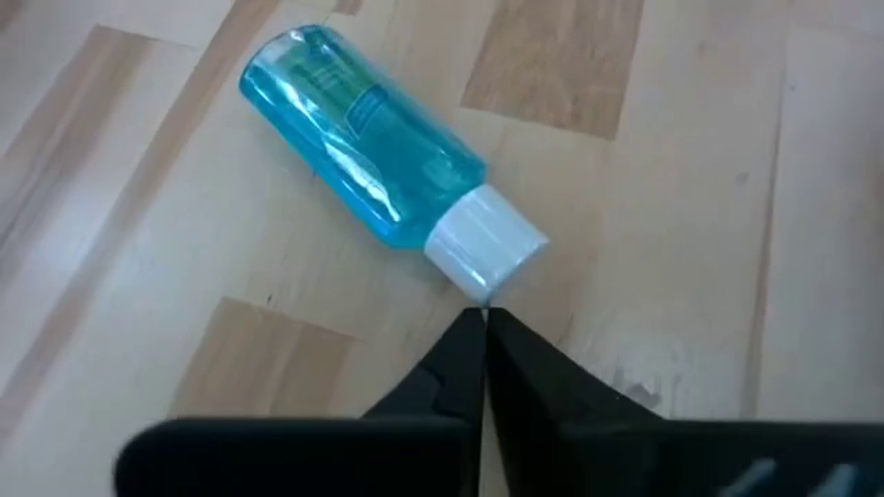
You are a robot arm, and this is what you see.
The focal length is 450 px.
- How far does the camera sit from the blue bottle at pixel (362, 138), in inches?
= 4.1
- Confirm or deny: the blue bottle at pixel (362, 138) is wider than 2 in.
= No
